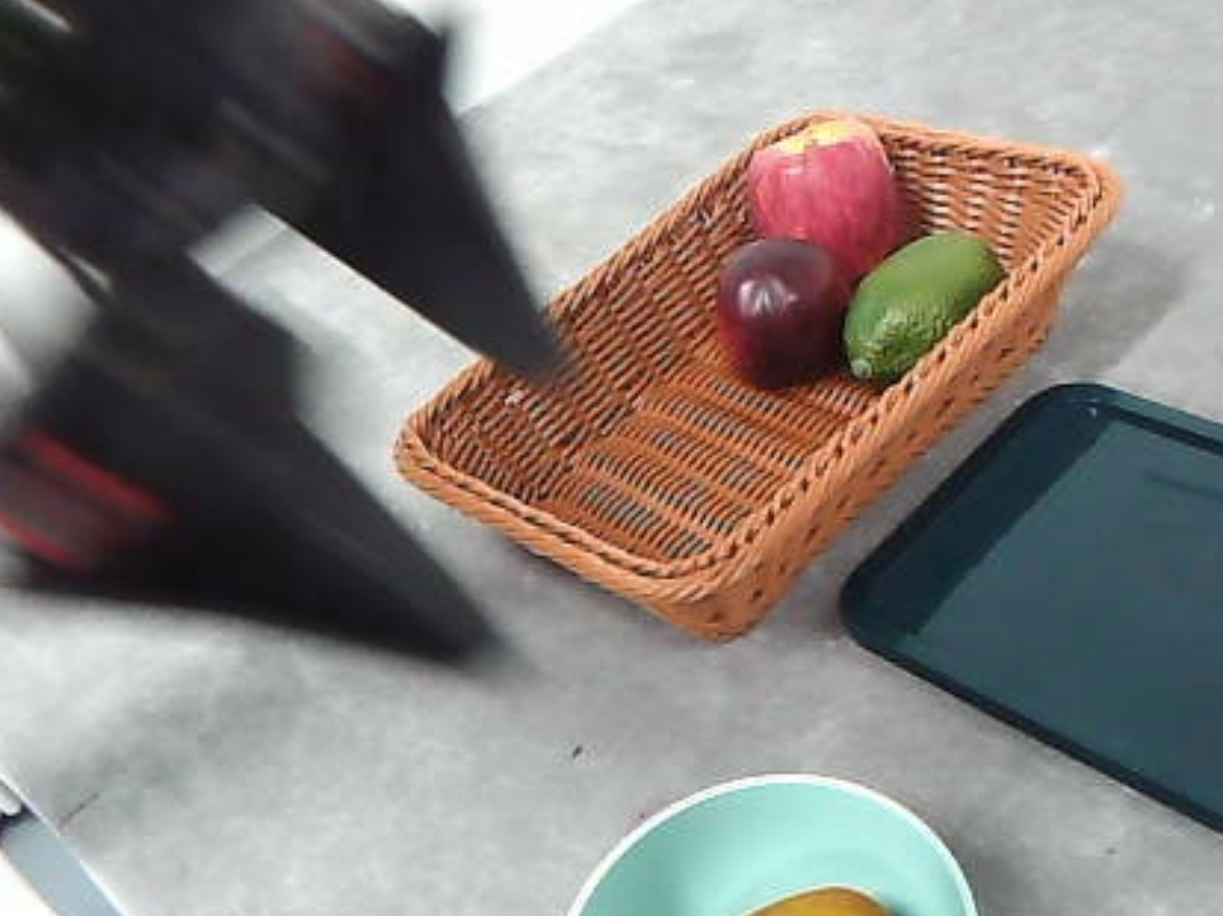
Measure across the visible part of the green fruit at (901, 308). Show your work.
Physical size ≈ 7.4 cm
Edge pixels: (849, 359), (977, 236)
Size in the image = √((977 − 849)² + (359 − 236)²) = 178 px
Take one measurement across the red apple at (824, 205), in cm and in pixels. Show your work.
Physical size ≈ 6.6 cm
Edge pixels: (757, 233), (894, 178)
Size in the image = √((894 − 757)² + (233 − 178)²) = 148 px
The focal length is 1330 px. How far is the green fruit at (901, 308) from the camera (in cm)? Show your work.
Depth = focal length × physical size / size in the image = 1330 × 7.4 / 178 = 55.3 cm
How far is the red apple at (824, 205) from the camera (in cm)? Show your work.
Depth = focal length × physical size / size in the image = 1330 × 6.6 / 148 = 59.3 cm
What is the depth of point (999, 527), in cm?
52.2
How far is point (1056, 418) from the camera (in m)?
0.56
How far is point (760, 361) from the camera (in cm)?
57.9
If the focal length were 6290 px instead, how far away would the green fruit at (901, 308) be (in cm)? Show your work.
Depth = focal length × physical size / size in the image = 6290 × 7.4 / 178 = 261.5 cm
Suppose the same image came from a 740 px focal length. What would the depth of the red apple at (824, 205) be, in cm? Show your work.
Depth = focal length × physical size / size in the image = 740 × 6.6 / 148 = 33.0 cm
